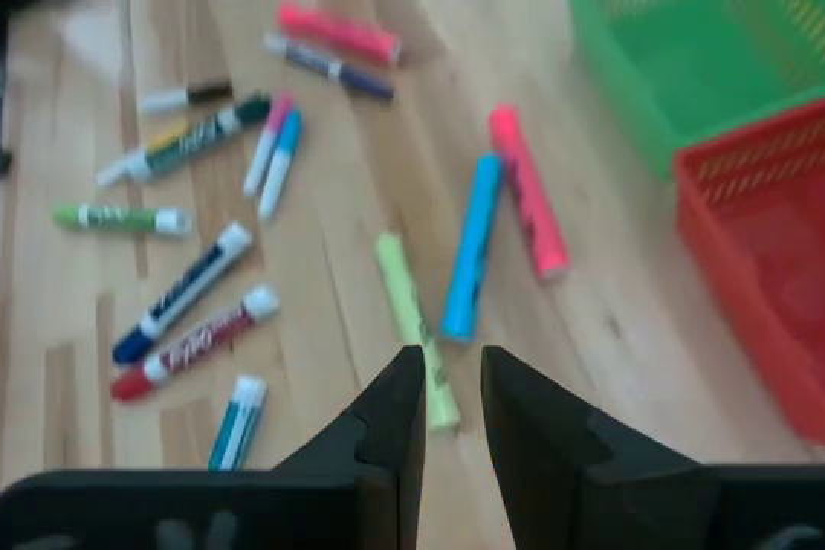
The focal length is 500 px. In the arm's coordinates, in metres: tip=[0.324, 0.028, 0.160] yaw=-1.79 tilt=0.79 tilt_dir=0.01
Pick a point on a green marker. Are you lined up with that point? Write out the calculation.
Green marker: at (442, 417)
Spot straight below the gripper: (497, 438)
Gap right in the picture ≈ -0.027 m
Gap up in the picture ≈ 0.009 m
Picture right, in the arm's axes = (cos(yaw), sin(yaw)) = (cos(-1.79), sin(-1.79)) = (-0.217, -0.976)
Picture up, in the arm's axes = (-sin(yaw), cos(yaw)) = (0.976, -0.217)
Move = gap right × picture right + gap up × picture up = -0.027 × (-0.217, -0.976) + 0.009 × (0.976, -0.217) = (0.015, 0.024) m
New position = tip + move = (0.324, 0.028) + (0.015, 0.024) = (0.339, 0.052) m
Length of the move = √(0.015² + 0.024²) = 0.028 m
Lined up (within 0.02 m)? 0.028 ≥ 0.02, so no
